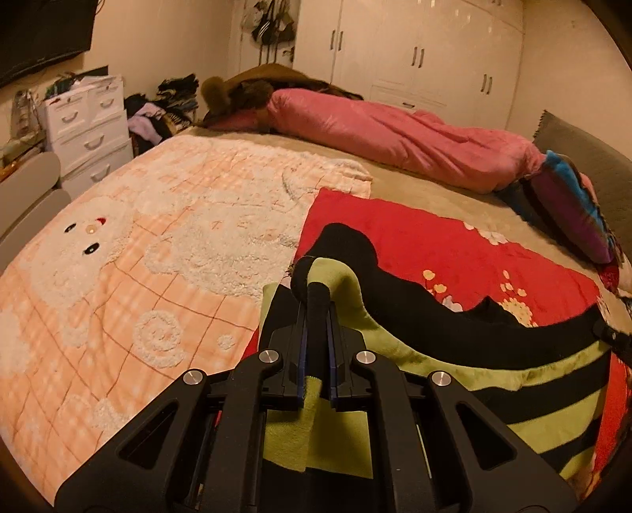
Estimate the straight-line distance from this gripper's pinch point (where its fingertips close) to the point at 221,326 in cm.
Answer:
14.0

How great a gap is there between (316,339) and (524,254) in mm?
527

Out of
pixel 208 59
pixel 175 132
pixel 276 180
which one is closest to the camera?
pixel 276 180

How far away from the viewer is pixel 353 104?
2.251ft

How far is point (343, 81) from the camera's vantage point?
191.1 cm

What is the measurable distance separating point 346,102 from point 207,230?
2.104 ft

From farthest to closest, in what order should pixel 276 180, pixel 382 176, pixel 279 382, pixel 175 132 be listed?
1. pixel 175 132
2. pixel 382 176
3. pixel 276 180
4. pixel 279 382

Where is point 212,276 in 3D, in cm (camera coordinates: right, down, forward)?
(-12.3, 2.9, 27.1)

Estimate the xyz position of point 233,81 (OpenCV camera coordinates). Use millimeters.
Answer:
(-287, -591, 657)

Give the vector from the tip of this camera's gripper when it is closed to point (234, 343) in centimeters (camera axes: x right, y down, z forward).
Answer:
(-7.8, 5.3, 8.2)

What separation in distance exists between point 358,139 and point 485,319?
0.58 metres

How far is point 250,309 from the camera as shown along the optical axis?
24.6 cm

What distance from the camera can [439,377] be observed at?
0.208 feet

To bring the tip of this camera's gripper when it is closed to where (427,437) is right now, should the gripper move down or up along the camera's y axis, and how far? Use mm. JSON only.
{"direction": "down", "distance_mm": 22}

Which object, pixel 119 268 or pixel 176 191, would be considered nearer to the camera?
pixel 119 268

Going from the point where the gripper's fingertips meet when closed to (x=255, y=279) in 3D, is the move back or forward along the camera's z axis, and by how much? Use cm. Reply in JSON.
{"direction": "forward", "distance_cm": 14.6}

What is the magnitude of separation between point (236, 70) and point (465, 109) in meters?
2.72

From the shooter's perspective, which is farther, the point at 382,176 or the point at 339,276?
the point at 382,176

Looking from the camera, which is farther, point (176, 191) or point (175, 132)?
point (175, 132)

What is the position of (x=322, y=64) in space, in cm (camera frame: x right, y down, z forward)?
(5.8, -179.5, 181.8)

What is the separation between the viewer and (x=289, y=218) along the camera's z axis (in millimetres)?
376

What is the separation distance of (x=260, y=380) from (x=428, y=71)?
2.64 m

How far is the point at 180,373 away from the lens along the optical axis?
0.584 ft

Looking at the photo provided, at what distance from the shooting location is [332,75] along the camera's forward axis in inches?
74.12

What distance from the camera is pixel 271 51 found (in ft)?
7.00

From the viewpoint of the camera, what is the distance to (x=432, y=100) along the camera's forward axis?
186.8 cm

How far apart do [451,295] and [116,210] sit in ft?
1.89
